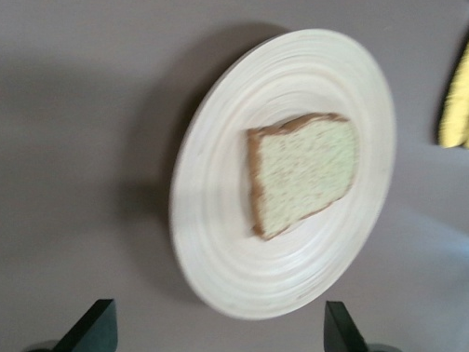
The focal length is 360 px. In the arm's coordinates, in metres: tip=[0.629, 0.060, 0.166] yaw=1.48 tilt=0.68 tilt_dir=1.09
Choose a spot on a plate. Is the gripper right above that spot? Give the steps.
Plate: pixel (301, 73)
Going straight down, the gripper lands at: (102, 210)
Error right in the image ≈ 0.195 m
Error up in the image ≈ 0.102 m
Image right, in the arm's axes = (cos(yaw), sin(yaw)) = (cos(1.48), sin(1.48)) = (0.091, 0.996)
Image up, in the arm's axes = (-sin(yaw), cos(yaw)) = (-0.996, 0.091)
Move = error right · image right + error up · image up = 0.195 · (0.091, 0.996) + 0.102 · (-0.996, 0.091) = (-0.084, 0.204) m
Target = tip + move = (0.629, 0.060) + (-0.084, 0.204) = (0.545, 0.264) m
Distance to move = √((-0.084)² + 0.204²) = 0.221 m
Lined up (within 0.02 m)? 0.221 ≥ 0.02, so no
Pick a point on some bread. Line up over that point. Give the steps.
Bread: pixel (302, 161)
Going straight down, the gripper lands at: (102, 210)
Error right in the image ≈ 0.199 m
Error up in the image ≈ 0.013 m
Image right, in the arm's axes = (cos(yaw), sin(yaw)) = (cos(1.48), sin(1.48)) = (0.091, 0.996)
Image up, in the arm's axes = (-sin(yaw), cos(yaw)) = (-0.996, 0.091)
Move = error right · image right + error up · image up = 0.199 · (0.091, 0.996) + 0.013 · (-0.996, 0.091) = (0.005, 0.199) m
Target = tip + move = (0.629, 0.060) + (0.005, 0.199) = (0.634, 0.259) m
Distance to move = √(0.005² + 0.199²) = 0.199 m
Lined up to begin with (within 0.02 m)? 0.199 ≥ 0.02, so no
